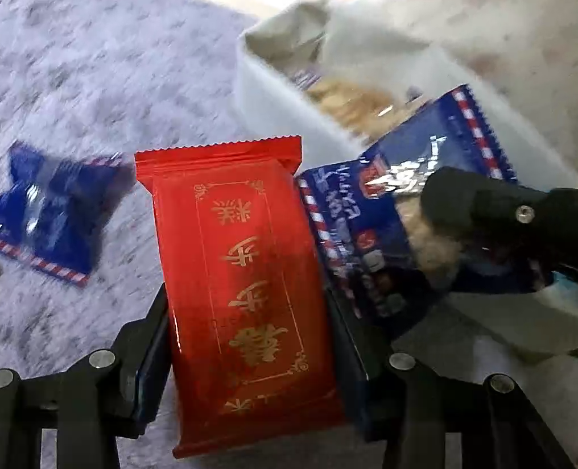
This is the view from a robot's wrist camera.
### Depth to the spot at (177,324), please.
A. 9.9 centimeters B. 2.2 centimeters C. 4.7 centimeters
A

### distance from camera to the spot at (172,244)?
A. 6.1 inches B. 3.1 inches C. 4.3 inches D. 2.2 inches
C

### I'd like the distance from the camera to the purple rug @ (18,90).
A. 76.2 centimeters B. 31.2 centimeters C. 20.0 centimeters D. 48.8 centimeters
C

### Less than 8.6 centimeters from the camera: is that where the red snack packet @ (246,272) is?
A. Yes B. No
B

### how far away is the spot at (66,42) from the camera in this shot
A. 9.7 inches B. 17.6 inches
A

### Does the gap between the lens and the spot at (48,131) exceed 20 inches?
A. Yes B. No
B

